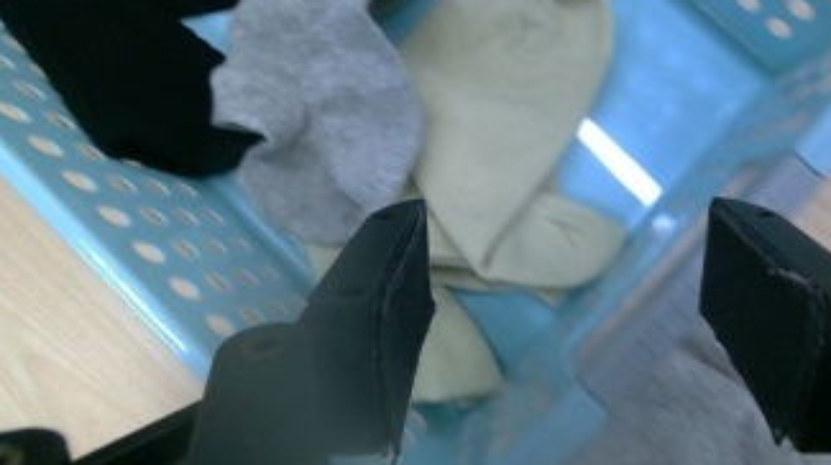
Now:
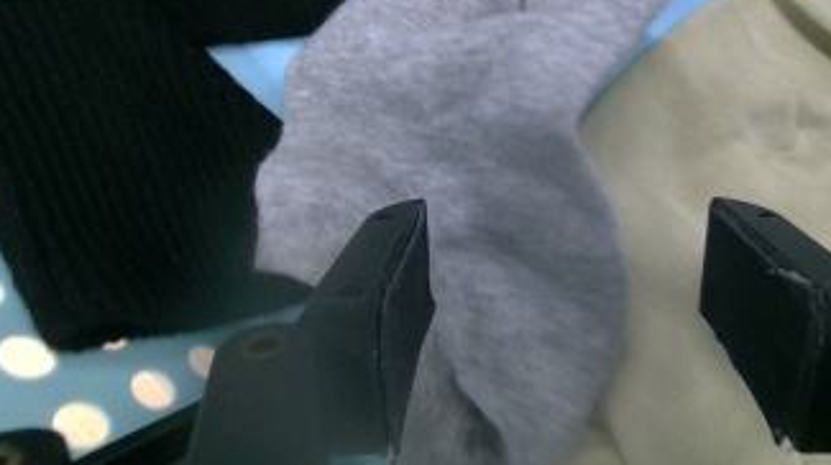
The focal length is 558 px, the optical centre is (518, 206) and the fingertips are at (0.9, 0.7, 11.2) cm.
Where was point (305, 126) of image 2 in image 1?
[240, 52]
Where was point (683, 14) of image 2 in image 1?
out of view
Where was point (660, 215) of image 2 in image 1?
[453, 86]
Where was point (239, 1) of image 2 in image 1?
out of view
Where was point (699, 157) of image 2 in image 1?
[472, 52]
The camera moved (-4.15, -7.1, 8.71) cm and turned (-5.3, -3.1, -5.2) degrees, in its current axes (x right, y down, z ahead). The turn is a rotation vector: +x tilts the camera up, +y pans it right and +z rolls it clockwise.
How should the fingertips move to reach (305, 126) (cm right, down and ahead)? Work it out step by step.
Match in image 1: (240, 52)
Lens distortion: small
Without the rotation = (240, 52) rotated by (5.3, 3.1, 5.2) degrees = (286, -24)
Shift in y = -24 - 126 = -150 px
Pixels from centre = -24 - 206 = -230 px
Depth = (focal length * move down - pixels from centre * move ahead) / shift = (558 * (-7.1) - (-230) * 8.71) / (-150) = (-3961.8 - (-2003.3)) / (-150) = -1958.5 / (-150) = 13.1 cm
Right of the camera = (x - centre x) * depth / focal length = (305 - 518) * 13.1 / 558 = -5.0 cm
Down from the camera = (y - centre y) * depth / focal length = (126 - 206) * 13.1 / 558 = -1.9 cm
From the fingertips = (right, down, depth) - fingertips = (-5.0, -1.9, 13.1) - (0.9, 0.7, 11.2) = (-5.9, -2.6, 1.9) cm
Between the fingers? no
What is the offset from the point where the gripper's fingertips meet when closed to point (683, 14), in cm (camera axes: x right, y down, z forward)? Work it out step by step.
Match in image 1: out of view, so can't triangulate
Depth by eye ≈ 13.2 cm
Right of the camera = (x - centre x) * depth / focal length = (683 - 518) * 13.2 / 558 = 3.9 cm
Down from the camera = (y - centre y) * depth / focal length = (14 - 206) * 13.2 / 558 = -4.5 cm
From the fingertips = (right, down, depth) - fingertips = (3.9, -4.5, 13.2) - (0.9, 0.7, 11.2) = (3.0, -5.2, 2.0) cm
Between the fingers? no
